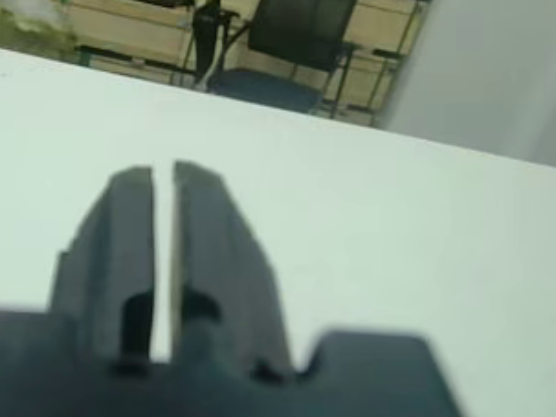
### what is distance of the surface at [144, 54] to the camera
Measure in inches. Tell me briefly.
Depth: 107.1 in.

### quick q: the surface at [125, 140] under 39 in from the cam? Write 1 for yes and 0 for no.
1

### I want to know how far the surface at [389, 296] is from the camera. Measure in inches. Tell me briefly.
About 13.3 in.

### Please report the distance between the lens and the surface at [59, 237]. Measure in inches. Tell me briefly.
Somewhere near 10.9 in.

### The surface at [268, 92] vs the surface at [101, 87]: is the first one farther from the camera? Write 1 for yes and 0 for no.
1

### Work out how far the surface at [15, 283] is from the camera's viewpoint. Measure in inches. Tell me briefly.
I'd estimate 9.1 in.

